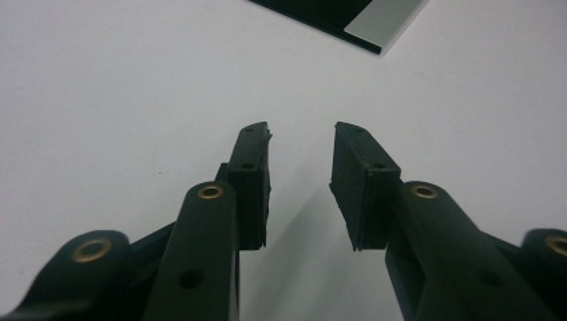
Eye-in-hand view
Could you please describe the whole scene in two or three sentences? Two black gripper fingers with brass-coloured rings at their joints reach in from the bottom of the view, with nothing held between them. Beneath them is a plain, pale surface. At the top, a flat object with a black part and a silver-grey part is cut off by the edge of the photo.
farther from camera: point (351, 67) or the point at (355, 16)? the point at (355, 16)
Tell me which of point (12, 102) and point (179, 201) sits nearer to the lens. point (179, 201)
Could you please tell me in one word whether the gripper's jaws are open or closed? Open
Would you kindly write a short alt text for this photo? A black two-fingered gripper with a gap between its jaws over a pale surface, with part of a flat black and silver object at the top edge.
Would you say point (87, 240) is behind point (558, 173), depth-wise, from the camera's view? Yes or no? no
